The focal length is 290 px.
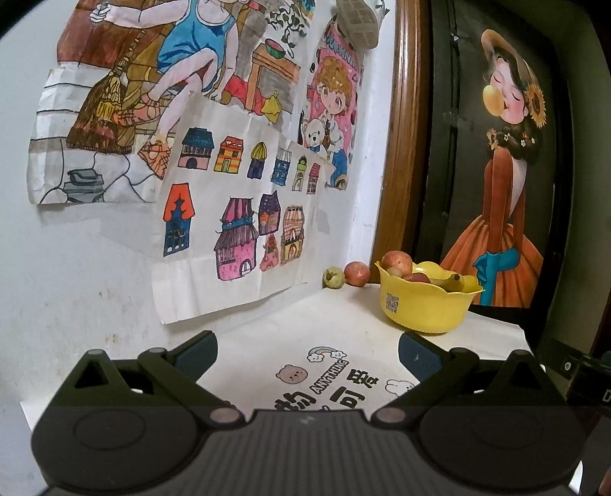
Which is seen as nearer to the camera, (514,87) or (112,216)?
(112,216)

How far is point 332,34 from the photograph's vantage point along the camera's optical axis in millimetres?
442

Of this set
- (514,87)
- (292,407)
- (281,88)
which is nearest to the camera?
(292,407)

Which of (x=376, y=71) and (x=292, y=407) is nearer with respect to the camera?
(x=292, y=407)

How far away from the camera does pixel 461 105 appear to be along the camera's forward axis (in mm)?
803

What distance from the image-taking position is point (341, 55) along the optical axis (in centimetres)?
50.3

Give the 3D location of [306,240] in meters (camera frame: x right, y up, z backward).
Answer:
(-0.001, 0.047, -0.547)

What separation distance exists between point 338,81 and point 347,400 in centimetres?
59.6

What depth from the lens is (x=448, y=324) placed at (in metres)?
0.440

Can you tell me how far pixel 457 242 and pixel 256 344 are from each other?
0.837 meters

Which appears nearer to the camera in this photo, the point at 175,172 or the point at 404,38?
the point at 175,172

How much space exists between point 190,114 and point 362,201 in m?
0.569

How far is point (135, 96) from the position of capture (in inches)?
7.73

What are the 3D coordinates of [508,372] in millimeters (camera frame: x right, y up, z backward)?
(62, -33, -66)

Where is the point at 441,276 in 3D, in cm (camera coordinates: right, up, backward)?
(29.1, -2.5, -56.7)

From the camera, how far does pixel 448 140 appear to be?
83.3 cm

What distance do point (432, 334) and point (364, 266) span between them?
0.925 feet

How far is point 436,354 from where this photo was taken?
10.7 centimetres

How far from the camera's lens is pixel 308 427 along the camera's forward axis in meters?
0.053

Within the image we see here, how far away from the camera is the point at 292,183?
46.8 centimetres

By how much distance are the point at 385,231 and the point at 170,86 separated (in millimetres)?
626

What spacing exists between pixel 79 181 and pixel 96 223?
0.142 ft

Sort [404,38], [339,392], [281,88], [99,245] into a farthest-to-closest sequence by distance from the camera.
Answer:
[404,38], [281,88], [339,392], [99,245]
